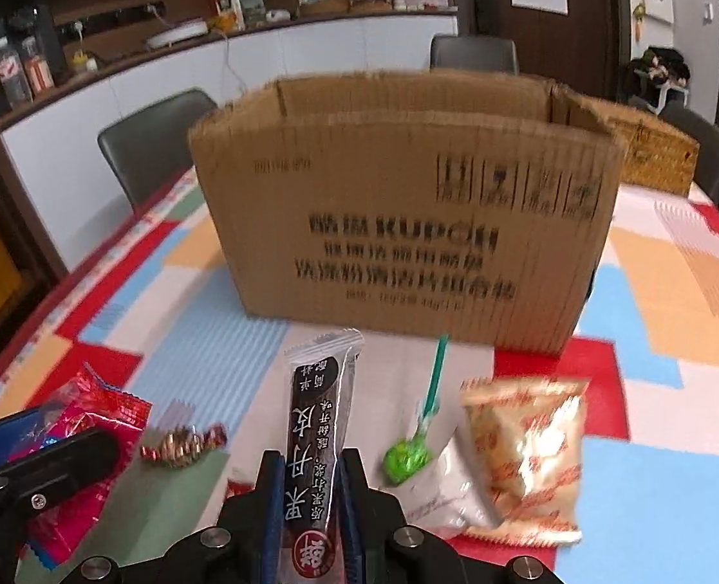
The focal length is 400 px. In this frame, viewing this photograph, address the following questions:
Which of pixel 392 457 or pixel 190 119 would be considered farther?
pixel 190 119

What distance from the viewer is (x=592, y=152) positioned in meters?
0.153

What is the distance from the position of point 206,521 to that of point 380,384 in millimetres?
132

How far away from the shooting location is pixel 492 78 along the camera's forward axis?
0.872 ft

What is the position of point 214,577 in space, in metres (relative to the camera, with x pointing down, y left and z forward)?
(0.053, 0.026, 0.056)

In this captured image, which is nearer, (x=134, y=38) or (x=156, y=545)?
(x=156, y=545)

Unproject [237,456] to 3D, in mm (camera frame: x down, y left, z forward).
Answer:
(94, 70, 208)

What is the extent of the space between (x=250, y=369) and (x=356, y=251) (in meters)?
0.109

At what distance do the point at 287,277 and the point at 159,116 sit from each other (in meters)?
0.826

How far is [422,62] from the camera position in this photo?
1711 mm

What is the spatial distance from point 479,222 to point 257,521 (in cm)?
17.1

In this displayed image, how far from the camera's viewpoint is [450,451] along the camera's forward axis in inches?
6.35

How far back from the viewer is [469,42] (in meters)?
1.426

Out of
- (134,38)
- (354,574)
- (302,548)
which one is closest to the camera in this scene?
(354,574)

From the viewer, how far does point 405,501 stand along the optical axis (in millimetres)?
154

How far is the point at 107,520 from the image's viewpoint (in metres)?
0.171

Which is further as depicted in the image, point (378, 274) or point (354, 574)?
point (378, 274)

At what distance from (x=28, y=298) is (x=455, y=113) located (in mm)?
1158

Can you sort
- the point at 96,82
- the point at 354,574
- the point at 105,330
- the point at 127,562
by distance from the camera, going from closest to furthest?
1. the point at 354,574
2. the point at 127,562
3. the point at 105,330
4. the point at 96,82

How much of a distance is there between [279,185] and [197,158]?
5.2 centimetres

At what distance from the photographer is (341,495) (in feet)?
0.308

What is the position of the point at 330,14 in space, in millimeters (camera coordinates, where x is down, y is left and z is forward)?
(-1454, 93, 1688)

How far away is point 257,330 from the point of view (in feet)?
0.943
